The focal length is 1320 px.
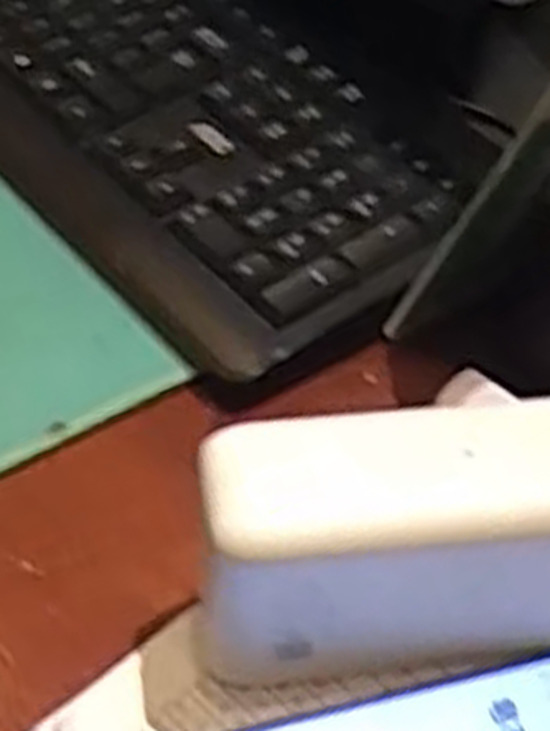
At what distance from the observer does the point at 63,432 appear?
0.478 m

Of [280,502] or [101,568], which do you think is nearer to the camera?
[280,502]

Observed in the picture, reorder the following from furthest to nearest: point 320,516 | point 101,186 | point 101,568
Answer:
point 101,186
point 101,568
point 320,516

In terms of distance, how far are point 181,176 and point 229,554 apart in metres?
0.238

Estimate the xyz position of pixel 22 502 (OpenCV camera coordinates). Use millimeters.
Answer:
(-86, 47, 458)

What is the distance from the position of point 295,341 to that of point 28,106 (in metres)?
0.201

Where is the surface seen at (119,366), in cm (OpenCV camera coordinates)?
(-5.8, 0.0, 49.9)

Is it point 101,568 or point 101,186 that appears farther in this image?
point 101,186

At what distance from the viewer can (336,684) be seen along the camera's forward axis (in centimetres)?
40.4

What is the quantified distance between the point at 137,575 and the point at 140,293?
0.131 metres

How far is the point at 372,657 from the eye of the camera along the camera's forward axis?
1.306 ft

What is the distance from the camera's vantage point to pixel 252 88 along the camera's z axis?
59.3 cm

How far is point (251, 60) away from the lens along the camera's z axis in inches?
23.93

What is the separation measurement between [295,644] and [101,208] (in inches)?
9.44

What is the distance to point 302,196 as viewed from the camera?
1.768 feet

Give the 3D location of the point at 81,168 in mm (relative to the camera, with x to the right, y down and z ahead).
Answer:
(-84, -86, 577)

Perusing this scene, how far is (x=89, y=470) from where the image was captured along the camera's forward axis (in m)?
0.469

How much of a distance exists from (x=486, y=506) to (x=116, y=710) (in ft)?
0.415

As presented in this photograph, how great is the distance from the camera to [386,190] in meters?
0.540

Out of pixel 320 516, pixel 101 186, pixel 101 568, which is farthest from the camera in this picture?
pixel 101 186

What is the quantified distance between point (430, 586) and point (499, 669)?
0.154ft

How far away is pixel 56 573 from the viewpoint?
43.5cm
